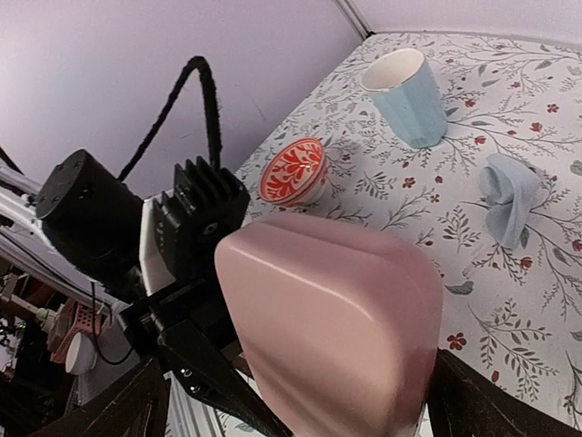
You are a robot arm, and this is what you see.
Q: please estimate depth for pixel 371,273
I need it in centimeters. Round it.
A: I'd estimate 6 centimeters.
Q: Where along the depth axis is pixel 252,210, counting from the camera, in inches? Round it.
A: 21 inches or so.
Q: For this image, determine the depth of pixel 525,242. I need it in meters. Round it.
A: About 0.23 meters.
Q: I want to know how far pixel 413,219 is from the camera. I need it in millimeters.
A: 326 millimeters, roughly.
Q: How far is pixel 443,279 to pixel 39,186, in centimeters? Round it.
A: About 42 centimeters apart.
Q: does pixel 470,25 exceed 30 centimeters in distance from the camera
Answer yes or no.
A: yes
